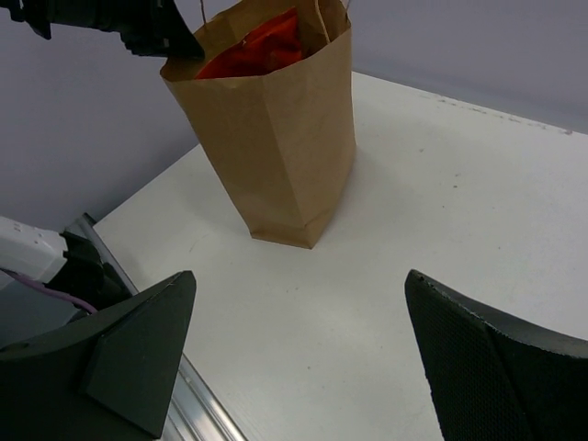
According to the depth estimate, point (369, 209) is six hundred thirteen millimetres from the camera.
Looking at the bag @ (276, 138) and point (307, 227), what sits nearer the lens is the bag @ (276, 138).
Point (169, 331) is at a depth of one hundred twenty millimetres.
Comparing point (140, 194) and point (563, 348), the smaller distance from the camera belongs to point (563, 348).
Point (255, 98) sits three hundred ninety-one millimetres from the camera.
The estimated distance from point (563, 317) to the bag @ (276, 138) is four hundred ten millimetres.
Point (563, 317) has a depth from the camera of four hundred thirty-five millimetres.
